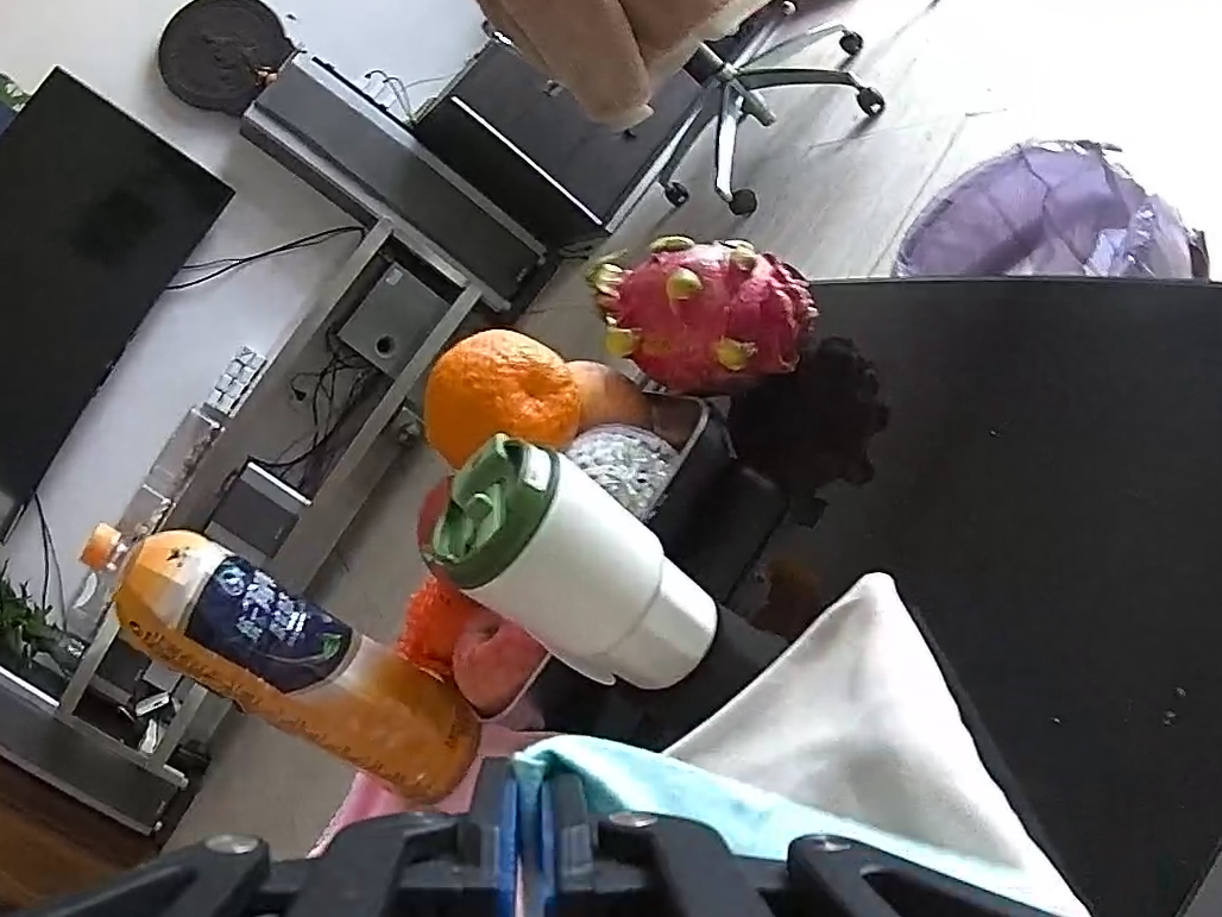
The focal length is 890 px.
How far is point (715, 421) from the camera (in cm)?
54.5
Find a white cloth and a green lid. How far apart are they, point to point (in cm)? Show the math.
White cloth: pixel (852, 734), depth ~ 32.4 cm
Green lid: pixel (497, 515), depth ~ 43.0 cm
Offset across the image ~ 16.8 cm
Depth offset = 43.0 - 32.4 = 10.6 cm
Total distance = sqrt(offset across the image**2 + depth offset**2) = sqrt(16.8**2 + 10.6**2) = 19.9 cm
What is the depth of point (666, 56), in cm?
135.6
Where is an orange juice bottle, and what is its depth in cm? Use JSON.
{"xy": [294, 674], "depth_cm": 54.6}
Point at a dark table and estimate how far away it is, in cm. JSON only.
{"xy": [1114, 520], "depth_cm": 31.2}
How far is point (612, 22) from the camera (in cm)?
129.0
